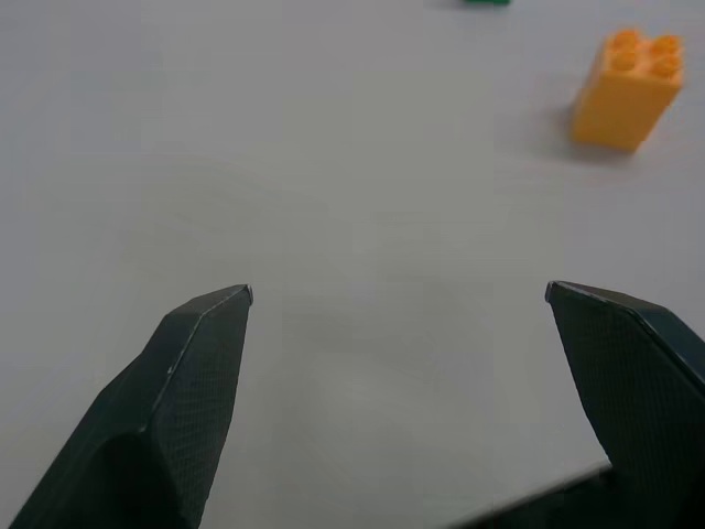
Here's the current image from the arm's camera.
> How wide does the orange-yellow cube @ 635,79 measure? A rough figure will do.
3 cm
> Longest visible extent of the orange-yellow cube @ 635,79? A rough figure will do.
5 cm
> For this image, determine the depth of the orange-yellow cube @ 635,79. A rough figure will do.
18 cm
